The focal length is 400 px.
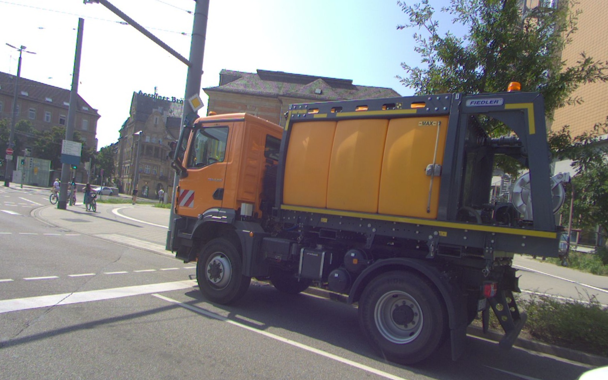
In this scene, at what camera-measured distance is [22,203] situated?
2356 centimetres

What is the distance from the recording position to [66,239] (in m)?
11.5

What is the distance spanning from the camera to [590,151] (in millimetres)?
6422

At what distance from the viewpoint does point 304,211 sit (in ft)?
17.8

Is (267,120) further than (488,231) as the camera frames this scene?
Yes

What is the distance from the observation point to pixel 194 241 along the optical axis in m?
6.86

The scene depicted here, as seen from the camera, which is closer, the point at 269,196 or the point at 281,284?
the point at 269,196

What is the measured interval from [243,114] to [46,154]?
266 feet

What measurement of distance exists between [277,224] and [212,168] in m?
1.47

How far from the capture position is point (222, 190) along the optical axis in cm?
633

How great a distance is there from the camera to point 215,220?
20.7ft

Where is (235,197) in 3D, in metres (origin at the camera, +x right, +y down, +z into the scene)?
(-1.08, 0.12, 6.26)

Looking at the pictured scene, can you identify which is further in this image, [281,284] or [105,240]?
[105,240]

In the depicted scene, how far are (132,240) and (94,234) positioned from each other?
5.30 ft

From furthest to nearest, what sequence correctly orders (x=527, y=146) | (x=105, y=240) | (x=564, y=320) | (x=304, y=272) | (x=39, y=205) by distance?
(x=39, y=205), (x=105, y=240), (x=304, y=272), (x=564, y=320), (x=527, y=146)

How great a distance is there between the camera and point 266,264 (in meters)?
6.16

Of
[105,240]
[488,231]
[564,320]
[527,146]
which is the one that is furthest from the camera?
[105,240]

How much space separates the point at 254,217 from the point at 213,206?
0.70 metres

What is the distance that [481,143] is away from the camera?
597 centimetres

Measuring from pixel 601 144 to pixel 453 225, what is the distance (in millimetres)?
3528

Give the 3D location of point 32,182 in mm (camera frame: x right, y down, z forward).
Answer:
(-42437, -1028, 62340)

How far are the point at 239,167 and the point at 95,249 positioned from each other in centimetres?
647

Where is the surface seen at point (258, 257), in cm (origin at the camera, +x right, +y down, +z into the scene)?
(-68, 98, 589)
